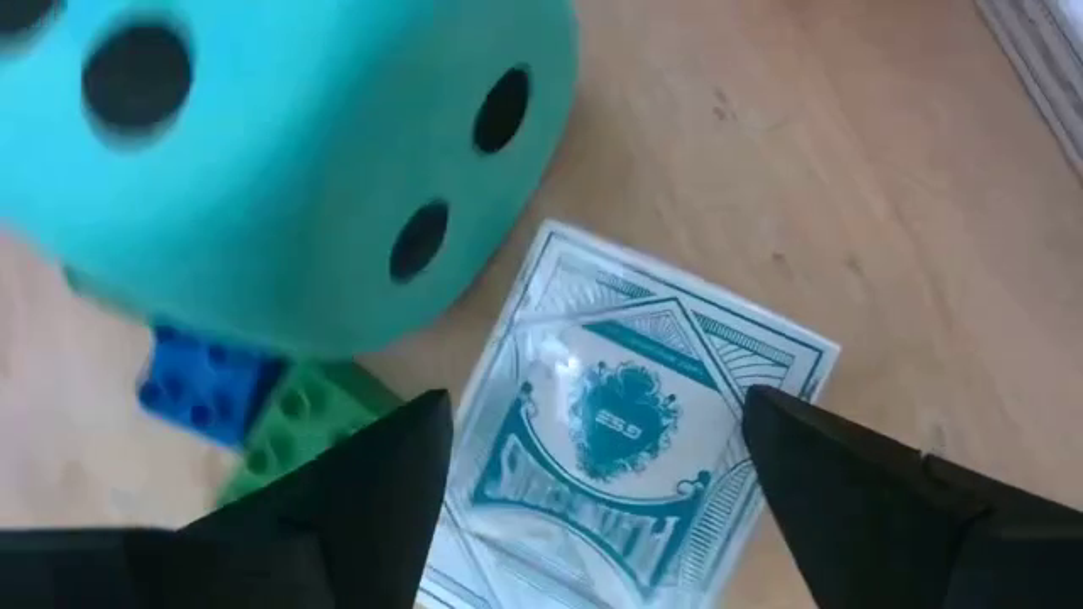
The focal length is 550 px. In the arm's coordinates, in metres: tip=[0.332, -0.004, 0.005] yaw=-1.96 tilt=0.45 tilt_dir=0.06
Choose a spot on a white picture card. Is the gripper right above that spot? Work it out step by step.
White picture card: pixel (626, 422)
Going straight down, the gripper lands at: (604, 398)
Offset right in the image ≈ 0.005 m
Offset up in the image ≈ -0.005 m
Image right, in the arm's axes = (cos(yaw), sin(yaw)) = (cos(-1.96), sin(-1.96)) = (-0.379, -0.925)
Image up, in the arm's axes = (-sin(yaw), cos(yaw)) = (0.925, -0.379)
Move = offset right · image right + offset up · image up = 0.005 · (-0.379, -0.925) + (-0.005) · (0.925, -0.379) = (-0.007, -0.003) m
New position = tip + move = (0.332, -0.004) + (-0.007, -0.003) = (0.325, -0.007) m
Length of the move = √((-0.007)² + (-0.003)²) = 0.008 m
Lined up (within 0.02 m)? 0.008 < 0.02, so yes
